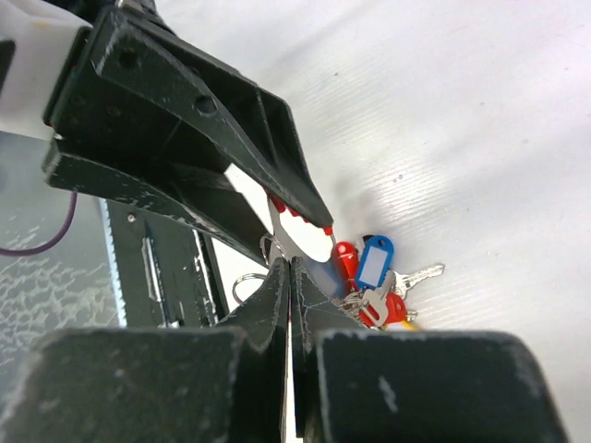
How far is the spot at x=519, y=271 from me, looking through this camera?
9.8 in
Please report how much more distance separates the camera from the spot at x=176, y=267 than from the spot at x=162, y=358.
13.4 in
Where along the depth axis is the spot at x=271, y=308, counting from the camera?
3.5 in
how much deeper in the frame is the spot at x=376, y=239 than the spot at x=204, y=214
4.2 in
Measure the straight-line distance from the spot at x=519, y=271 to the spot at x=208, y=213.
8.5 in
